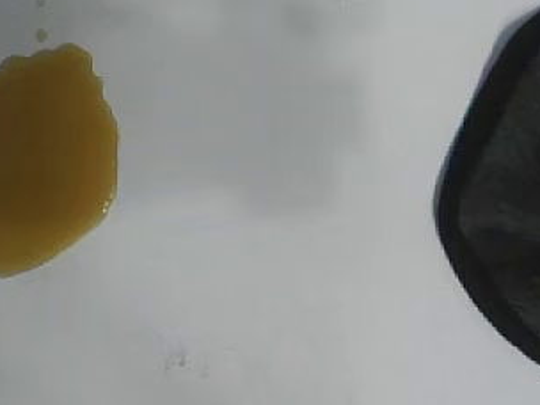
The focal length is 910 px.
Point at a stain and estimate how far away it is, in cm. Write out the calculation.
Location: (27, 174)
Edge pixels: (24, 57), (24, 270)
Apparent size = 270 − 57 = 213 px
True size ≈ 6.4 cm
Distance from the camera = focal length × true size ÷ apparent size = 910 × 6.4 ÷ 213 = 27.3 cm
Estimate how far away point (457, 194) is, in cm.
25.0
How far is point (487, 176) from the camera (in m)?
0.247
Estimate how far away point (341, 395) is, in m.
0.264
